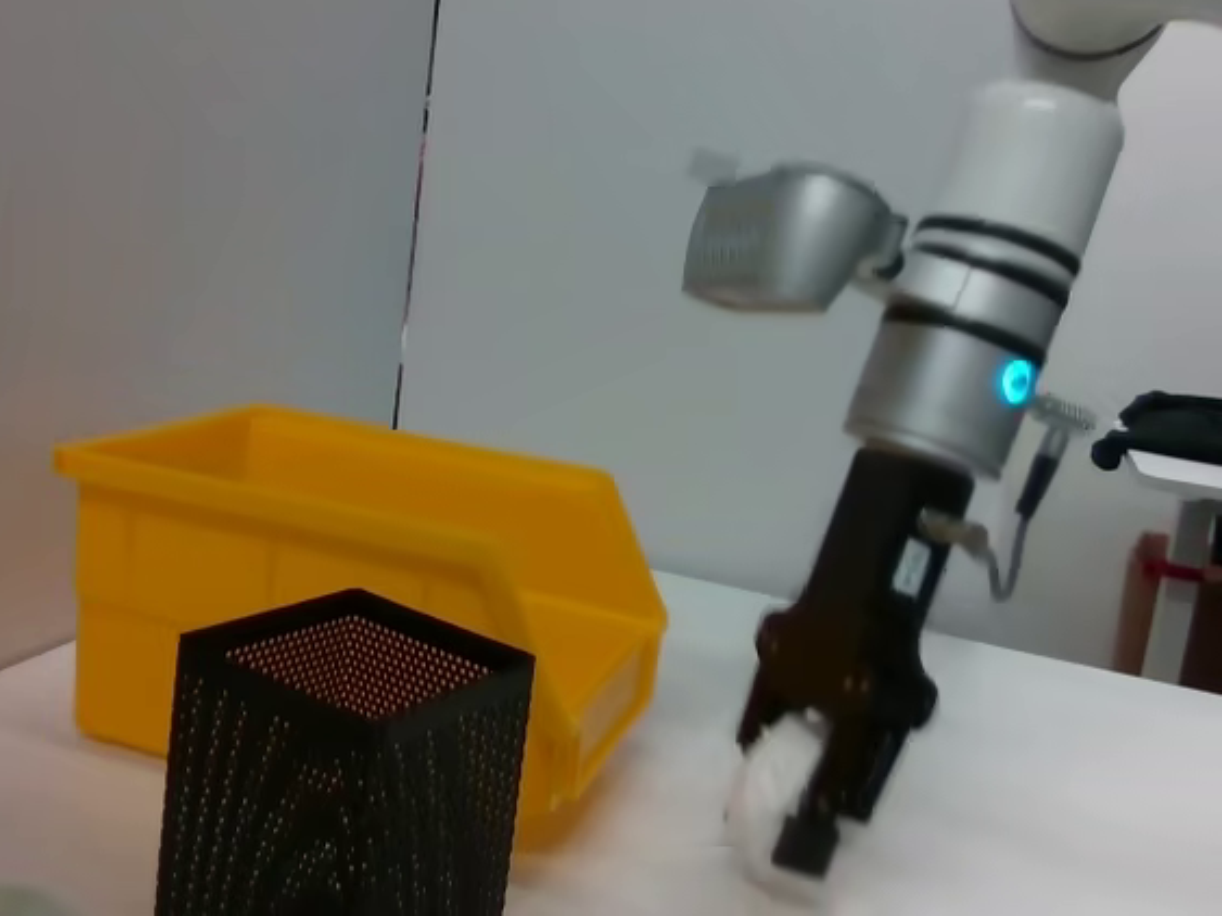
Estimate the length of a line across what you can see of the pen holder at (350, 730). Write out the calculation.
Actual span: about 9.6 cm
Edges: (169, 745), (517, 774)
Span in pixels = sqrt((517 - 169)^2 + (774 - 745)^2) = 349 px
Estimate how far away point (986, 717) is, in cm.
67.7
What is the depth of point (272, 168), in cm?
73.1
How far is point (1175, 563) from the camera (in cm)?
208.9
